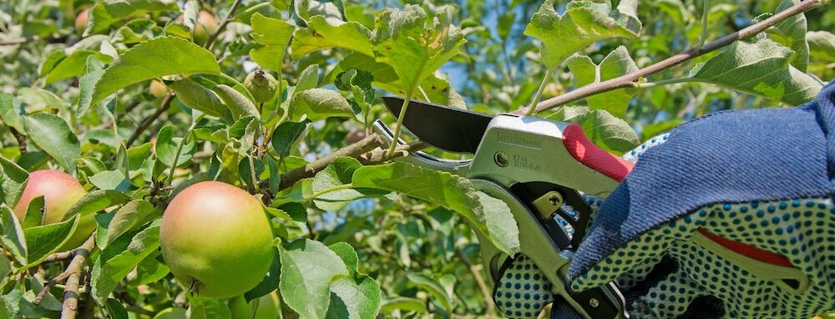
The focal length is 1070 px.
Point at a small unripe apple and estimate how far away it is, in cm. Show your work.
Location: (216, 240)
Edge pixels: (181, 191), (252, 287)
Span in the image = sqrt((252 - 181)^2 + (287 - 191)^2) = 119 px
True span: about 5.5 cm
Depth = focal length * true span / span in the image = 1070 * 5.5 / 119 = 49.5 cm
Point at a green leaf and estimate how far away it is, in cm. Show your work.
Location: (439, 195)
Edge pixels: (357, 169), (518, 230)
Span in the image = sqrt((518 - 357)^2 + (230 - 169)^2) = 172 px
True span: about 7.8 cm
Depth = focal length * true span / span in the image = 1070 * 7.8 / 172 = 48.5 cm
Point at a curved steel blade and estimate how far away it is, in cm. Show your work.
Location: (442, 124)
Edge pixels: (382, 101), (483, 136)
Span in the image = sqrt((483 - 382)^2 + (136 - 101)^2) = 107 px
True span: about 5.4 cm
Depth = focal length * true span / span in the image = 1070 * 5.4 / 107 = 54.0 cm
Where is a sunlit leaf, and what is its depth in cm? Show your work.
Location: (760, 72)
Edge pixels: (696, 67), (822, 85)
Span in the image = sqrt((822 - 696)^2 + (85 - 67)^2) = 127 px
True span: about 6.6 cm
Depth = focal length * true span / span in the image = 1070 * 6.6 / 127 = 55.6 cm
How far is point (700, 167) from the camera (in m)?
0.464
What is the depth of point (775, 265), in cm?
47.5
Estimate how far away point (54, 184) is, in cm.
59.1
